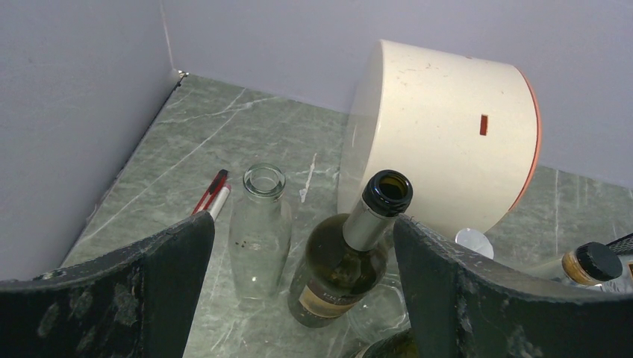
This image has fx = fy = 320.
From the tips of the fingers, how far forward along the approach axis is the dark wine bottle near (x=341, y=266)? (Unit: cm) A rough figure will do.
3
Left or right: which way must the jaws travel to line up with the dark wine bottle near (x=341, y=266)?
right
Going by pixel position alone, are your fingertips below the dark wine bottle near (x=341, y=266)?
no
